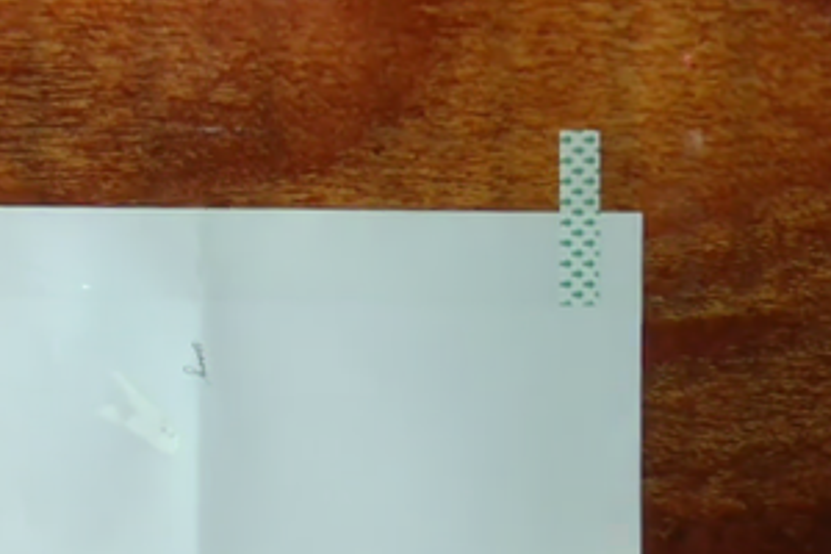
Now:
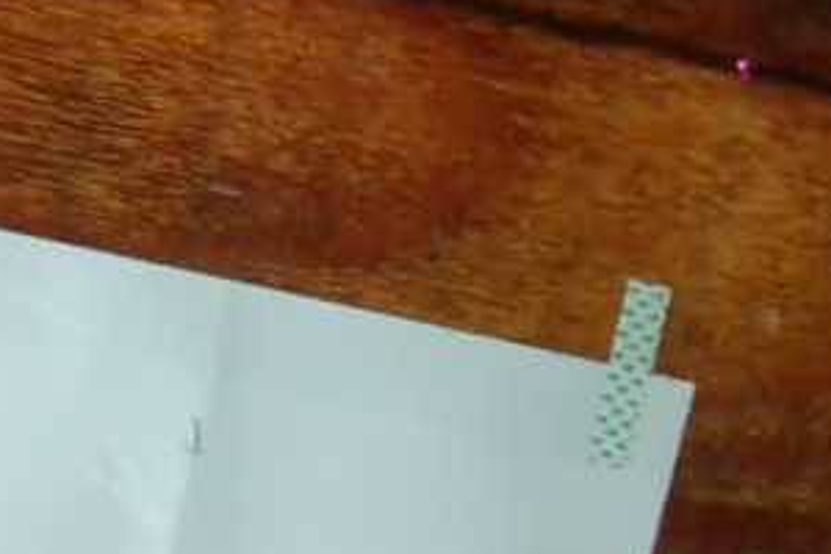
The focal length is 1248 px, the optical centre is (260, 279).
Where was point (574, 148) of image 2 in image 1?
[482, 23]
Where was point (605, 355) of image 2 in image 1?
[554, 205]
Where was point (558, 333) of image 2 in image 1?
[507, 194]
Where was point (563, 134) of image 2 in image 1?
[469, 13]
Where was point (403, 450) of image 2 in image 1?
[389, 331]
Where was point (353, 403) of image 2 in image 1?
[334, 297]
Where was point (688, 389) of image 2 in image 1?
[637, 219]
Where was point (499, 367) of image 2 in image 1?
[460, 235]
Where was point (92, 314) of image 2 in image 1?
[78, 266]
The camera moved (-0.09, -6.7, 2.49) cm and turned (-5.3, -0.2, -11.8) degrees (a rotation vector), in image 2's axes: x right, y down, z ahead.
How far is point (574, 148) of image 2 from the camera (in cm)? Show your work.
Match in image 1: (482, 23)
Lens distortion: small
With the camera's turn undone = (482, 23) rotated by (5.3, 0.2, 11.8) degrees = (552, -46)
Shift in y = -46 − 148 = -194 px
Pixels from centre = -46 − 279 = -325 px
Depth = (focal length × move down − pixels from centre × move ahead) / shift = (1248 × (-6.7) − (-325) × 2.49) / (-194) = (-8361.6 − (-809.25)) / (-194) = -7552.35 / (-194) = 38.9 cm
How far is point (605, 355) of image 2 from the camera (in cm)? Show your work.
Match in image 1: (554, 205)
Lens distortion: small
With the camera's turn undone = (554, 205) rotated by (5.3, 0.2, 11.8) degrees = (582, 152)
Shift in y = 152 − 355 = -203 px
Pixels from centre = 152 − 279 = -127 px
Depth = (focal length × move down − pixels from centre × move ahead) / shift = (1248 × (-6.7) − (-127) × 2.49) / (-203) = (-8361.6 − (-316.23)) / (-203) = -8045.37 / (-203) = 39.6 cm
